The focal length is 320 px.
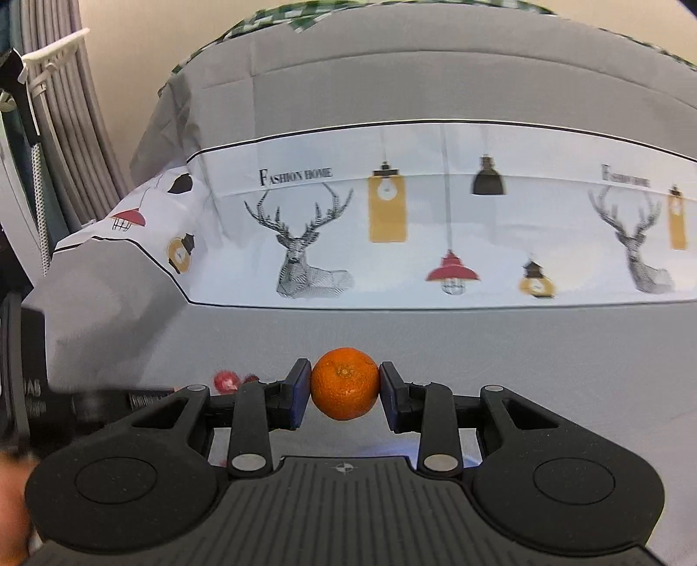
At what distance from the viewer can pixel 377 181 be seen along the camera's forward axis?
0.509 m

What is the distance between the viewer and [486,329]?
0.403m

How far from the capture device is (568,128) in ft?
1.333

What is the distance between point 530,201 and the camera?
456 mm

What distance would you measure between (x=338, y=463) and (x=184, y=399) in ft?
0.173

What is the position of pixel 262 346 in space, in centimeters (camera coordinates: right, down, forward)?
(-11.4, 7.3, 43.3)

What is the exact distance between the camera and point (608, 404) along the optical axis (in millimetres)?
275

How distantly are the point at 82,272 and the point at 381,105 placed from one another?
519mm

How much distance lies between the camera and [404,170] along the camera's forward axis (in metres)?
0.493

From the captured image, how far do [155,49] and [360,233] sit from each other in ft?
2.522

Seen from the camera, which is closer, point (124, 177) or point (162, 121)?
point (162, 121)

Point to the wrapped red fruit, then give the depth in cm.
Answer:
(225, 380), 36.3 cm

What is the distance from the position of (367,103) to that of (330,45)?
0.422 ft

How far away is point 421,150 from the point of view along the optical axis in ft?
1.567

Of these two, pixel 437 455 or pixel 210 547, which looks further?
pixel 437 455

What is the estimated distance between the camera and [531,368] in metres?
0.343

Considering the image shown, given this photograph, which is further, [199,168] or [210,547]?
[199,168]

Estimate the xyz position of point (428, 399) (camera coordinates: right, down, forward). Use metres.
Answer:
(0.024, 0.031, 0.091)
